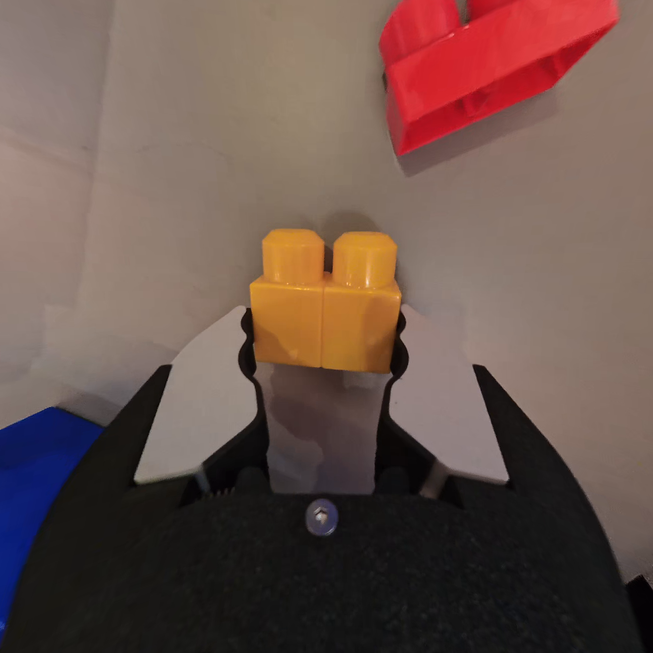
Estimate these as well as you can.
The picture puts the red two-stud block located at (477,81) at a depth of 88 mm.
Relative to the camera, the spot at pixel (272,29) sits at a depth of 116 mm.
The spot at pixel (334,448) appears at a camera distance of 188 mm.
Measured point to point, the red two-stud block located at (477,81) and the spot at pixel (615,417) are 185 mm apart.
